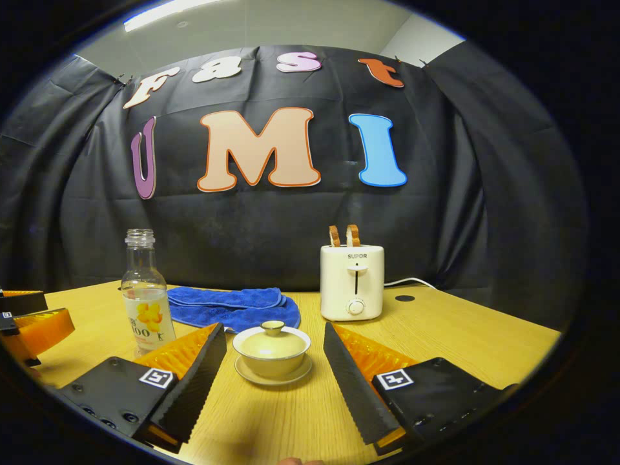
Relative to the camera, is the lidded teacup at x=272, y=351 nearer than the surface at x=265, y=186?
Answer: yes
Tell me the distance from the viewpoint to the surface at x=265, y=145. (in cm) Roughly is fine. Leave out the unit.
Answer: 59
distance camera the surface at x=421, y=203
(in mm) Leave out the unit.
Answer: 622
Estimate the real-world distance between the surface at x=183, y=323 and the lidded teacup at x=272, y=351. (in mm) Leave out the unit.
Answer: 266
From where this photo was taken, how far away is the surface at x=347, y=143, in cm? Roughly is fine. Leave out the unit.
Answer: 63
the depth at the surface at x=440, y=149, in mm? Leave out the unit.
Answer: 618
